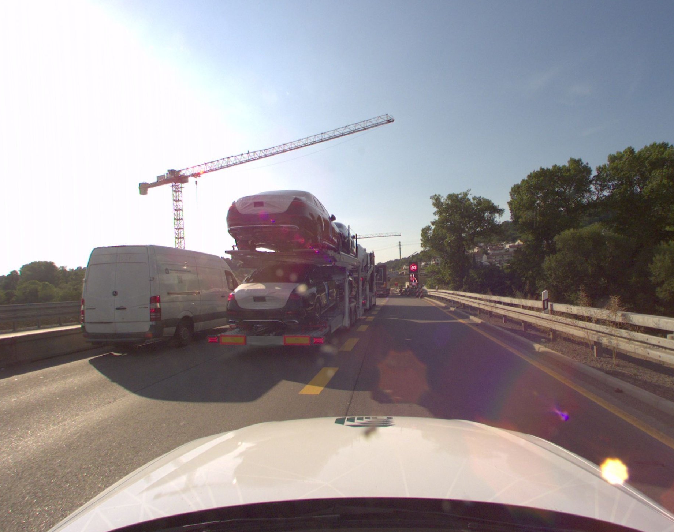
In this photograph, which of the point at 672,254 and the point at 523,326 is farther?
the point at 672,254

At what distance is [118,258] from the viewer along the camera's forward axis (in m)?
8.11

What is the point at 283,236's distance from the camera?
27.4 ft

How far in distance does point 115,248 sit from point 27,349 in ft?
9.13

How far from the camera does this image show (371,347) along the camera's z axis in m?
8.33

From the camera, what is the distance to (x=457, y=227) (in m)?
77.9

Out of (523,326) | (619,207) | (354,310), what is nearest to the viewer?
(523,326)

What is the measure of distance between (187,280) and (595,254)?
208 feet

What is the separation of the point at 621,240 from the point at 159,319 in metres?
66.3

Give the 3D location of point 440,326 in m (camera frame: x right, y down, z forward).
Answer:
(3.55, 2.06, 11.85)

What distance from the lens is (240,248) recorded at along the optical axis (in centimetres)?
780

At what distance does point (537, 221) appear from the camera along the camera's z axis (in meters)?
66.6

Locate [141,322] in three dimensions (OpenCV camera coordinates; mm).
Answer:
(-4278, 1249, 8076)

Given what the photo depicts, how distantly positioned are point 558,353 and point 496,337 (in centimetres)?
289

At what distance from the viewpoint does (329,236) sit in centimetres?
948

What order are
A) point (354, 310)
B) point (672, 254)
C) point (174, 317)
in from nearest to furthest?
1. point (174, 317)
2. point (354, 310)
3. point (672, 254)

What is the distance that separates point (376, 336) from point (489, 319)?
5332 mm

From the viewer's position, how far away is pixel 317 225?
26.9 feet

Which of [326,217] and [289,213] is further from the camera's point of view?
[326,217]

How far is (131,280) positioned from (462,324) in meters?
9.94

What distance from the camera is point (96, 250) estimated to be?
8234 mm

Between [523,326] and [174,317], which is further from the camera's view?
[523,326]

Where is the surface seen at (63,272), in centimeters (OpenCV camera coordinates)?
(-599, 15, 825)
